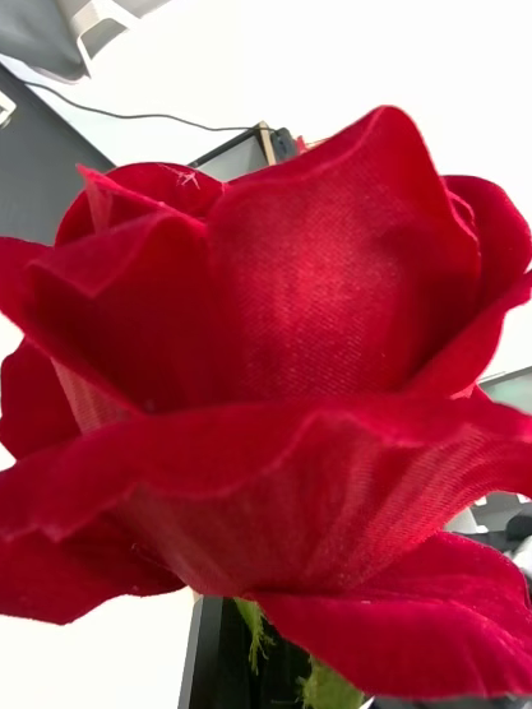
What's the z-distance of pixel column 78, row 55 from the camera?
132.8 centimeters.
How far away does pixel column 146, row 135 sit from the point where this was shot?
219.8 centimeters.
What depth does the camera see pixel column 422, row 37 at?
197.7 centimeters.
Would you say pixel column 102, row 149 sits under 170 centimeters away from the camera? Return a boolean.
False
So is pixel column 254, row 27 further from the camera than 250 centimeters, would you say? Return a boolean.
False
